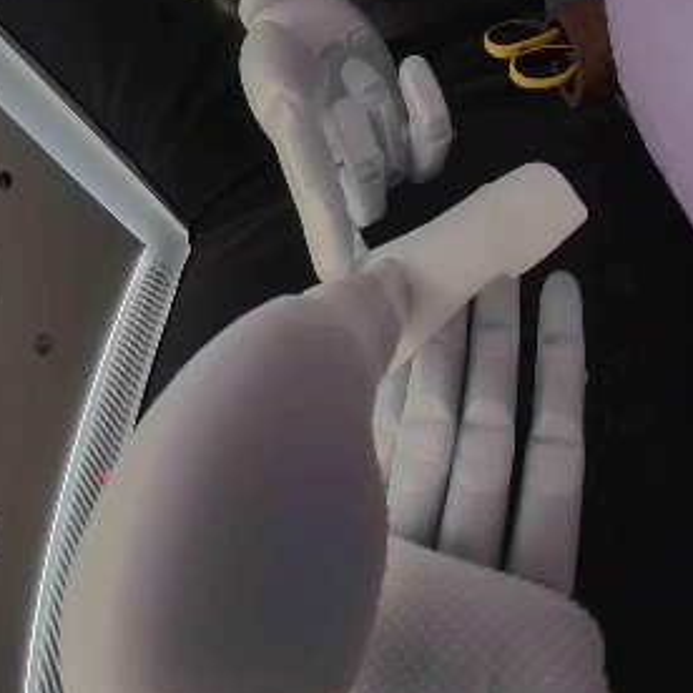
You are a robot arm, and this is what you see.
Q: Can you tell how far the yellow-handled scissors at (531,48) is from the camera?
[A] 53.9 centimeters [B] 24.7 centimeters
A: [B]
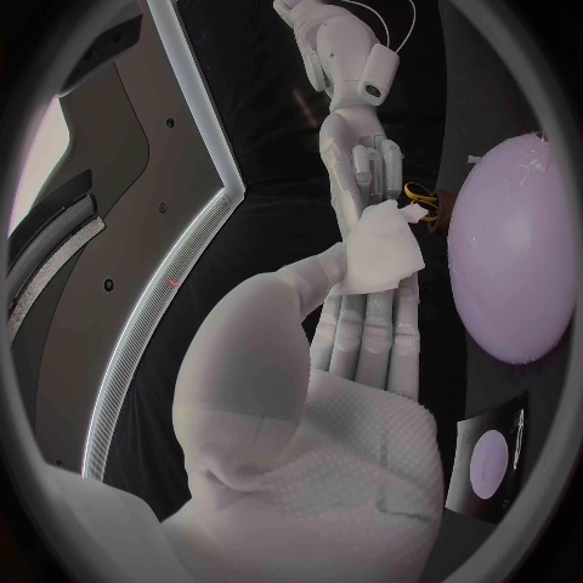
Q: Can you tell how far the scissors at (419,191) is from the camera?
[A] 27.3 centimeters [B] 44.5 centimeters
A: [A]
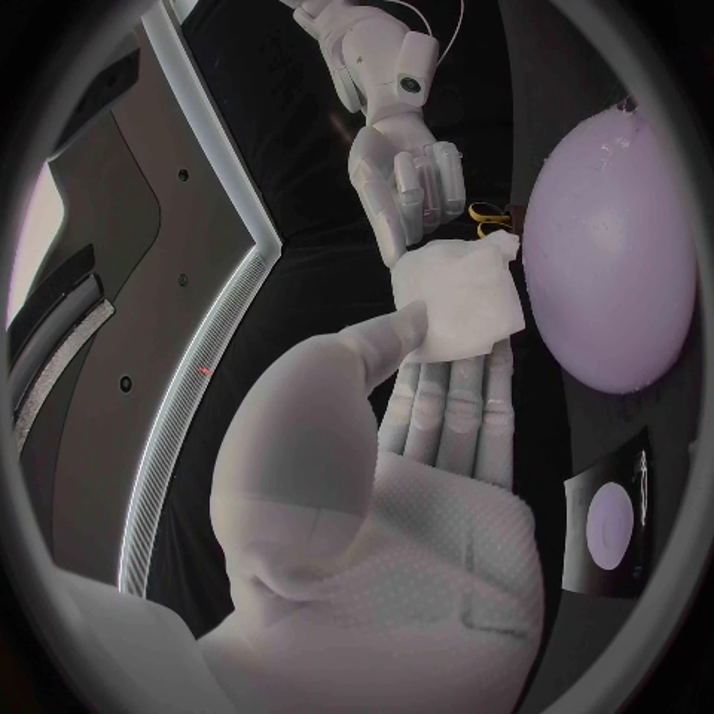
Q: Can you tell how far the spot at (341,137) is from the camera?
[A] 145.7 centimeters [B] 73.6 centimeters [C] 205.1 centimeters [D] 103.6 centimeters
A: [B]
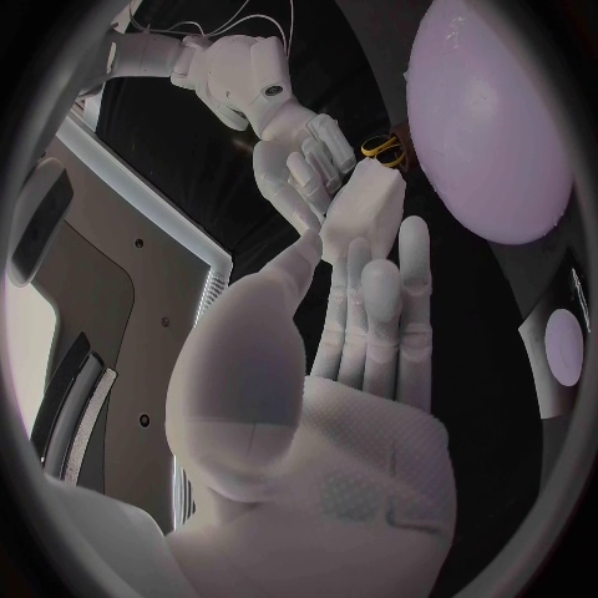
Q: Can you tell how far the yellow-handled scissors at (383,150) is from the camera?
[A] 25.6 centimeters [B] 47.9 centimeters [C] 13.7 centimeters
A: [A]
